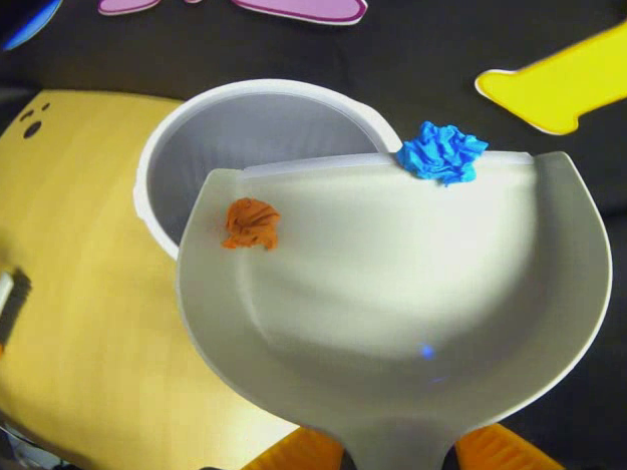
the garbage bin at (226,132) camera distance: 33 cm
shallower of the dustpan at (396,288) and the orange paper ball at (251,222): the dustpan
depth at the blue paper ball at (440,152): 16 cm
estimated depth of pixel (238,327): 16 cm
pixel (193,467) z distance from camera: 33 cm
depth reading for pixel (452,425): 9 cm
